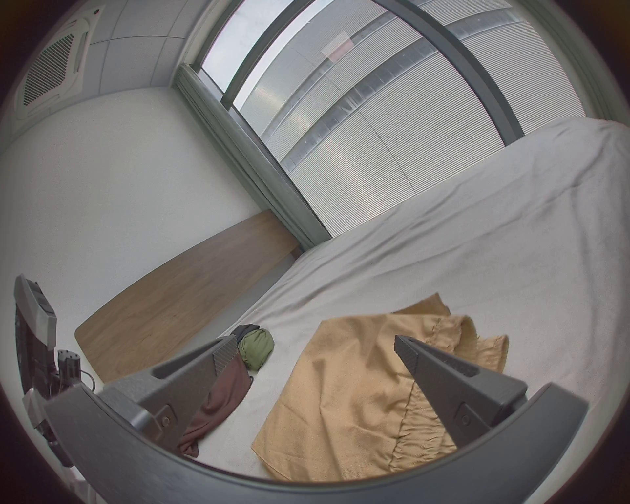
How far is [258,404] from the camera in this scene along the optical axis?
23.4 centimetres

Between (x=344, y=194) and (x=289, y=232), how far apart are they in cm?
53.4

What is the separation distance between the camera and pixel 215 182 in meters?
1.172

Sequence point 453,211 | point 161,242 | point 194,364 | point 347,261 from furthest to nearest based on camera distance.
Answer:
point 161,242 > point 347,261 > point 453,211 > point 194,364

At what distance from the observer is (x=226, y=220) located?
44.54 inches

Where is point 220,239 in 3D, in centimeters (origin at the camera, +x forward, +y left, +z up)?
(98.6, 59.1, 7.7)

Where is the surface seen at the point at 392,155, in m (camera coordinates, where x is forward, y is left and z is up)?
(0.882, -0.469, 0.577)

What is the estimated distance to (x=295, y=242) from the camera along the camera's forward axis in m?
1.375

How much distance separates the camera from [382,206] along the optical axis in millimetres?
1052

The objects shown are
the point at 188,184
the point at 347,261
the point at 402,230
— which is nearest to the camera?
the point at 402,230

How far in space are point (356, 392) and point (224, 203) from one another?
1361 mm

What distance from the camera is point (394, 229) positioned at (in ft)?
1.872

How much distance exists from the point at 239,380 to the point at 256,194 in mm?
1308

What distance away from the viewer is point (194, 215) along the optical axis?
3.212ft

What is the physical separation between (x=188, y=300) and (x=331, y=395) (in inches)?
35.06

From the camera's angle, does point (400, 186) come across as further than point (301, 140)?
No

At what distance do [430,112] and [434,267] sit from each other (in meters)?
0.996

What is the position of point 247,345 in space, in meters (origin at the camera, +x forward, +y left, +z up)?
(0.385, 0.172, -0.240)

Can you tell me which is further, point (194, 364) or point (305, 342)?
point (305, 342)

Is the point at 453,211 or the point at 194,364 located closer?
the point at 194,364

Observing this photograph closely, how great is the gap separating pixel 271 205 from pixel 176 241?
0.736 meters

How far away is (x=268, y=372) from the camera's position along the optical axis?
308mm

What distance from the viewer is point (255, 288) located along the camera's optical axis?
1021 millimetres
